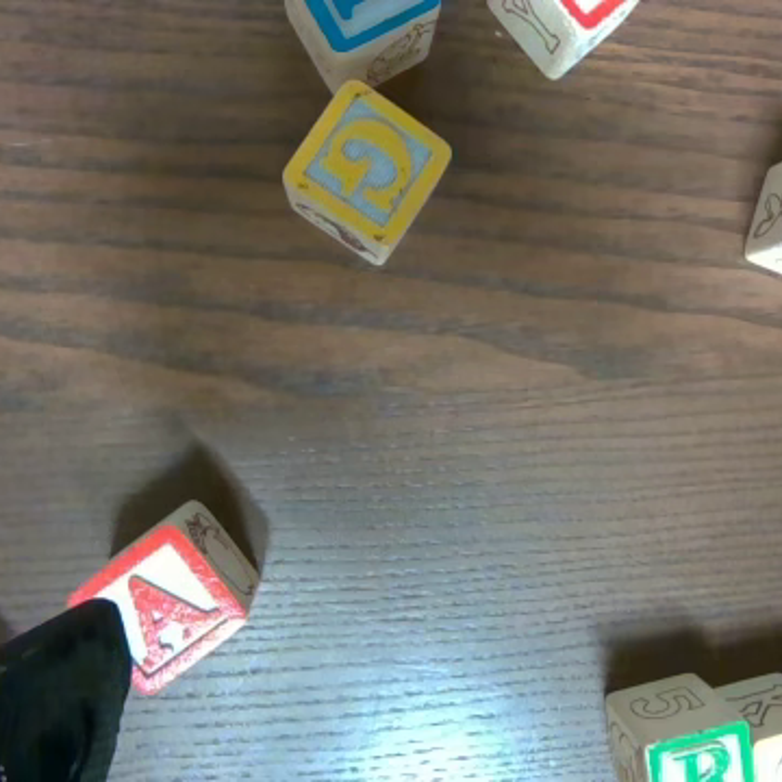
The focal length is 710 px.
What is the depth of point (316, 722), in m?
0.199
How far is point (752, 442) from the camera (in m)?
0.219
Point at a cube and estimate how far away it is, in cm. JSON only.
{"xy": [181, 583], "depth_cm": 16.2}
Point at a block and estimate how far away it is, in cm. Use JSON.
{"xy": [368, 164], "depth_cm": 16.6}
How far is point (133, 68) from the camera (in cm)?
18.5
